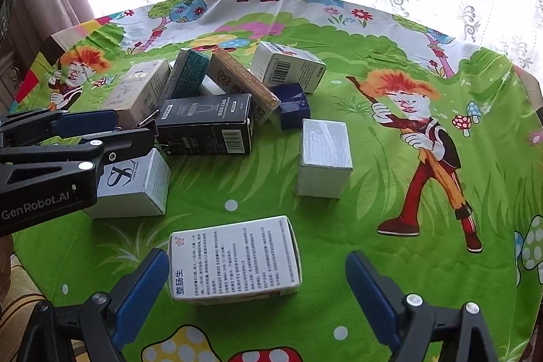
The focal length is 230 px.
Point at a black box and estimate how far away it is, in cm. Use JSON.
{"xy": [215, 124], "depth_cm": 17.3}
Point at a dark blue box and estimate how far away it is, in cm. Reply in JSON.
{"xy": [295, 109], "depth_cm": 20.0}
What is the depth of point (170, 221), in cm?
17.3
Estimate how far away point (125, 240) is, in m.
0.17
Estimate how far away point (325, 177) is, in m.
0.15
